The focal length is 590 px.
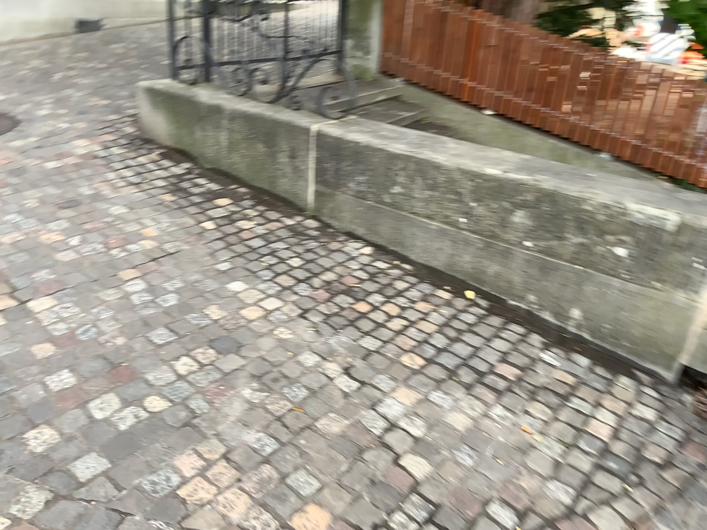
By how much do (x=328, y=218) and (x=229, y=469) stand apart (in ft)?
6.27

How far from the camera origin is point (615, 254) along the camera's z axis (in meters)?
2.56

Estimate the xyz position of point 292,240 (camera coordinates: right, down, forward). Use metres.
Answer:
(-0.31, -0.14, 3.27)

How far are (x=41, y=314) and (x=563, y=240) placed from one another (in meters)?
2.25

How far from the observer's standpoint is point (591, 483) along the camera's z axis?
6.36 feet

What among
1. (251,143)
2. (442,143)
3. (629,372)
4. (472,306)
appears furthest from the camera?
(251,143)

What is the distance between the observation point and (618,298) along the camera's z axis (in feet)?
8.55

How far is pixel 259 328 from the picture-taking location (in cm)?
249

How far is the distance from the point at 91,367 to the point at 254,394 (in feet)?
1.98

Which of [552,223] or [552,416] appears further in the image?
[552,223]

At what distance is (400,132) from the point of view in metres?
3.28

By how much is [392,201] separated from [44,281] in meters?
1.73

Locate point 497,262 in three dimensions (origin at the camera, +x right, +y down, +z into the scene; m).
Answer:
(0.74, -0.02, 2.91)

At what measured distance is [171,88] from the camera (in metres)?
4.05

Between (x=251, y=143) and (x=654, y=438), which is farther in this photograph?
(x=251, y=143)

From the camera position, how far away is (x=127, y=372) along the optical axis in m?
2.12

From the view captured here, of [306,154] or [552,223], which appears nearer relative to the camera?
[552,223]

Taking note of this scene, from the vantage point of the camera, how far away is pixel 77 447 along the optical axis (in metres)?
1.79

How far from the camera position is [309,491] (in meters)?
1.75

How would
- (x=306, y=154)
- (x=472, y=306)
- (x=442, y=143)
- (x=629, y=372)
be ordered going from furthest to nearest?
(x=306, y=154)
(x=442, y=143)
(x=472, y=306)
(x=629, y=372)

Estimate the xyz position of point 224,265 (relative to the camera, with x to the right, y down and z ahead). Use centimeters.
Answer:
(-62, 0, 293)

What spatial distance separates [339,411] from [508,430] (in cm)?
62

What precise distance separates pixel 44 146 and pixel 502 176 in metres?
3.02
